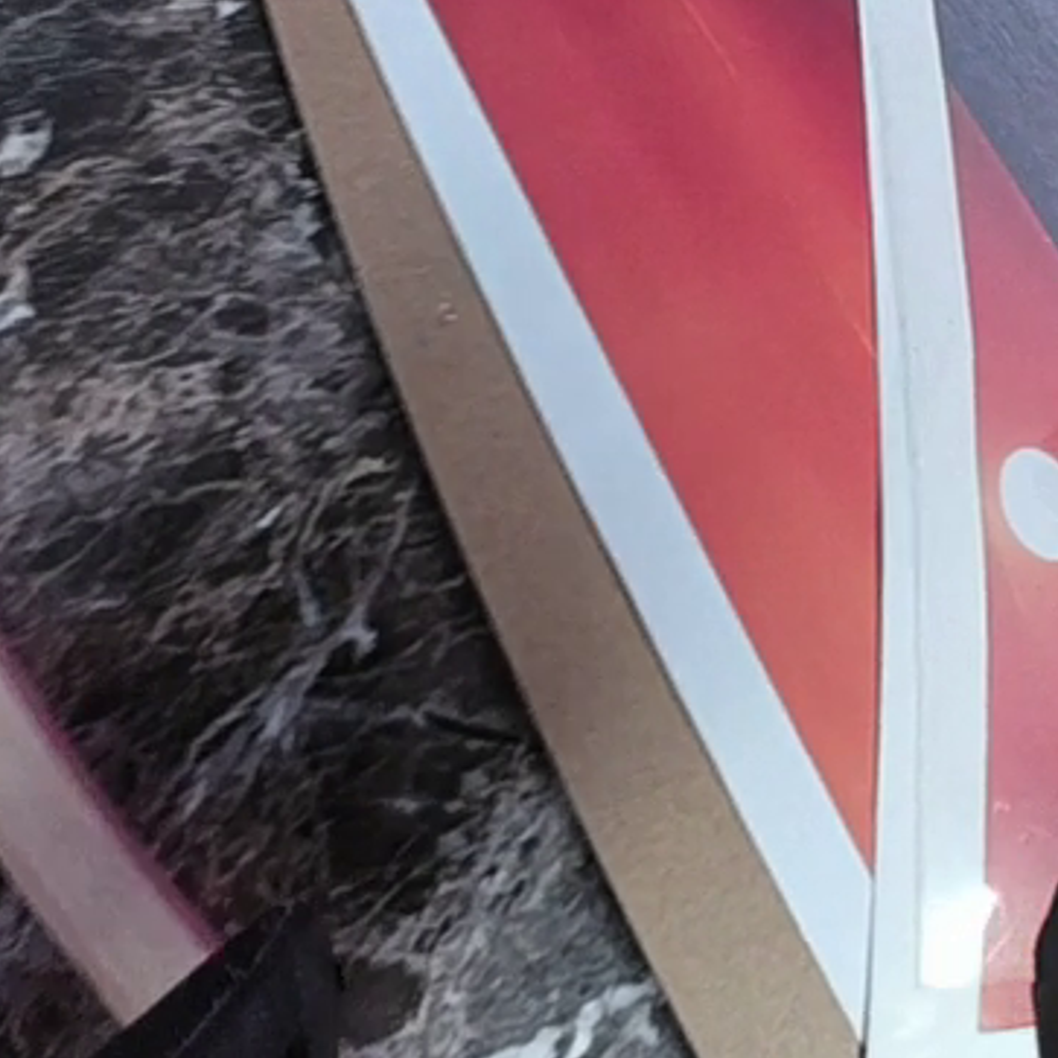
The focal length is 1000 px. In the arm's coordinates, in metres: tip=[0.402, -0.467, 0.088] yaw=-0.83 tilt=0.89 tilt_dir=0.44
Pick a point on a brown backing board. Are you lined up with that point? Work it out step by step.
Brown backing board: at (770, 1039)
Where the gripper would land if it went straight down: (544, 919)
Error right in the image ~ 0.039 m
Error up in the image ~ -0.022 m
Image right, in the arm's axes = (cos(yaw), sin(yaw)) = (cos(-0.83), sin(-0.83)) = (0.675, -0.738)
Image up, in the arm's axes = (-sin(yaw), cos(yaw)) = (0.738, 0.675)
Move = error right * image right + error up * image up = 0.039 * (0.675, -0.738) + (-0.022) * (0.738, 0.675) = (0.010, -0.044) m
Target = tip + move = (0.402, -0.467) + (0.010, -0.044) = (0.412, -0.511) m
Length of the move = sqrt(0.010**2 + (-0.044)**2) = 0.045 m
Lined up (within 0.02 m)? 0.045 >= 0.02, so no
